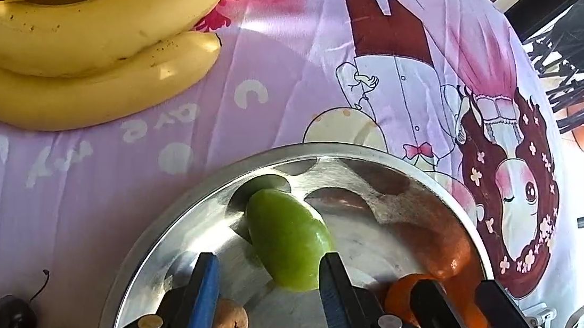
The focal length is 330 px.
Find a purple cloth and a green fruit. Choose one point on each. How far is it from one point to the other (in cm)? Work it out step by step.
Purple cloth: pixel (322, 37), depth ≈ 22.1 cm
Green fruit: pixel (288, 247), depth ≈ 14.6 cm
Gap across the image ≈ 13.8 cm
Depth gap = 22.1 - 14.6 = 7.5 cm
Straight-line distance = √(gap across the image² + depth gap²) = √(13.8² + 7.5²) = 15.7 cm
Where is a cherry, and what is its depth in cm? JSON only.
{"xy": [13, 319], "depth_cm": 11.6}
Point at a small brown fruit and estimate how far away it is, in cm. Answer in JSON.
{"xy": [228, 325], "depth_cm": 14.0}
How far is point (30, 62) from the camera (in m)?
0.119
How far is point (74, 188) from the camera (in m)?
0.158
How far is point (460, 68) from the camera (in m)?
0.250
